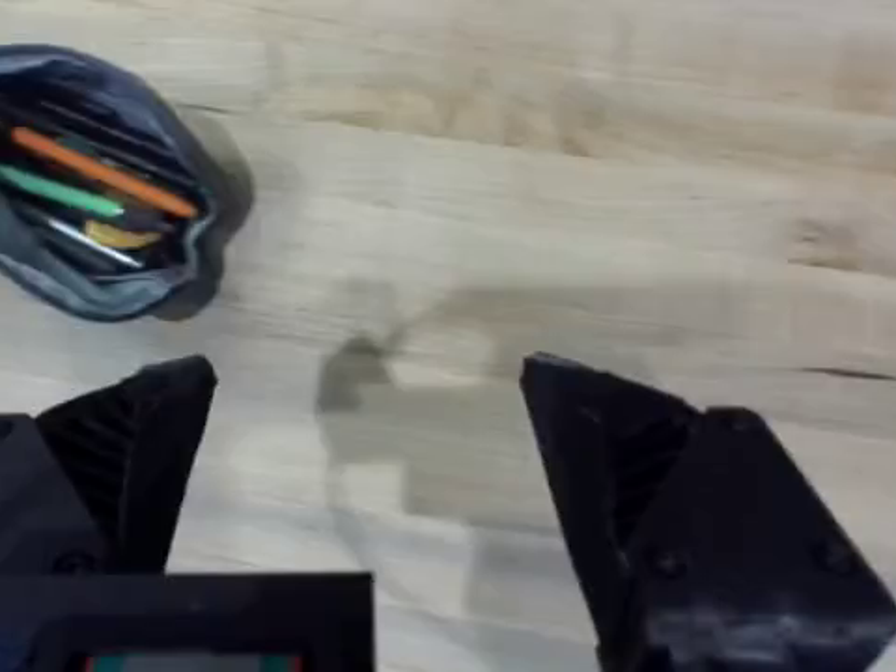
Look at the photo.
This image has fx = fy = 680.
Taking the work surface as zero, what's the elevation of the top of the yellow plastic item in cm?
3.8
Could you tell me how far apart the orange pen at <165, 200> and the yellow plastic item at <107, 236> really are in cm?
3.9
